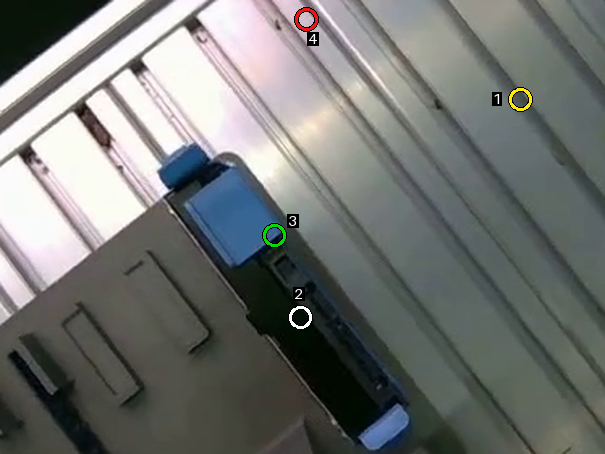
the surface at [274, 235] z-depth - 20.2 cm
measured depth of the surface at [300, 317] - 20.4 cm
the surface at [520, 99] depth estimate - 37.9 cm
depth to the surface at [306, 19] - 37.3 cm
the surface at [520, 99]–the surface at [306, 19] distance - 13.1 cm
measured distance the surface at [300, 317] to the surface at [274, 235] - 2.7 cm
